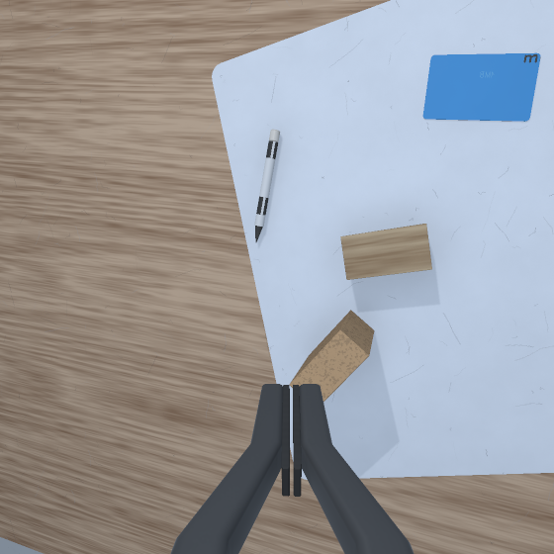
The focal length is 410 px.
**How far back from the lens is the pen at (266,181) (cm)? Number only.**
40.4

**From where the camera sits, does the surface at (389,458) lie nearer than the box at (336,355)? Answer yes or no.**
no

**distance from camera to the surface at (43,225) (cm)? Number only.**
50.0

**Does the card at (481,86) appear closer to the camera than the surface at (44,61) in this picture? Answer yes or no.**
yes

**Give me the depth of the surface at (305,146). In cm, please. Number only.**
39.9

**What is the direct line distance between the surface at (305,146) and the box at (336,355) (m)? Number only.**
0.205

